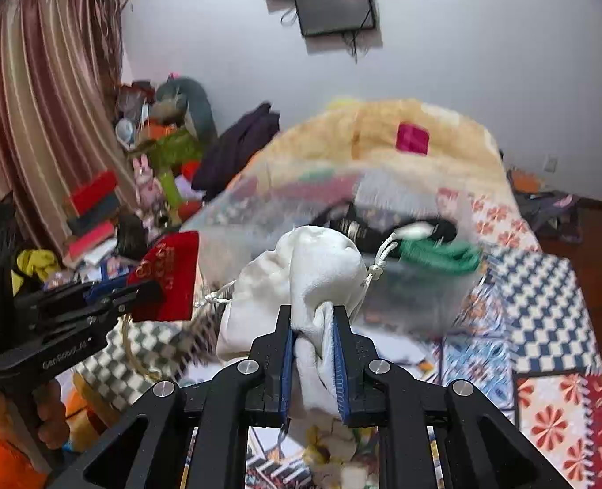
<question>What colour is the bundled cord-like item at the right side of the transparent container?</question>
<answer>The bundled item is green.</answer>
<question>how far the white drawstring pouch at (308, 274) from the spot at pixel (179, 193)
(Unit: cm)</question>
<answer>111.0</answer>
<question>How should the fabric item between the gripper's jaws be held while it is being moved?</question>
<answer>Gently but securely, avoiding snagged cords.</answer>
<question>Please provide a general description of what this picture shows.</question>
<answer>A black gripper holds a white cloth pouch in front of a transparent plastic container on a patterned cover, with a second gripper holding a red item at the left and a cluttered room behind.</answer>
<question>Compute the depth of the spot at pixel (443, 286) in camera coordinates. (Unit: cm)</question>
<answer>16.1</answer>
